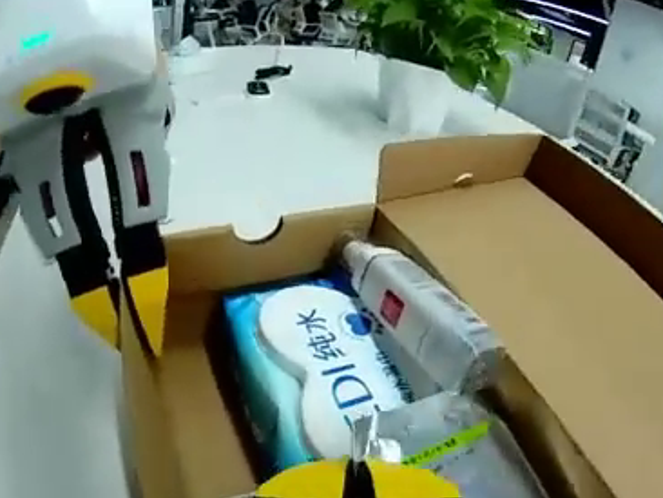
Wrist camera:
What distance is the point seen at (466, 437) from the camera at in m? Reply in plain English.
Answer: About 0.141 m.
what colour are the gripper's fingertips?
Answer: The fingertips are yellow.
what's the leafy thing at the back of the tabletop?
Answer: a potted plant
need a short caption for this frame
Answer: A robot gripper beside an open box holding a pack marked "纯水" and a clear bottle.
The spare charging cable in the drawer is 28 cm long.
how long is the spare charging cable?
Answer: 28 cm
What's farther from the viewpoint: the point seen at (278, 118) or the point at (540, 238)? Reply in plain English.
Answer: The more distant is the point seen at (278, 118).
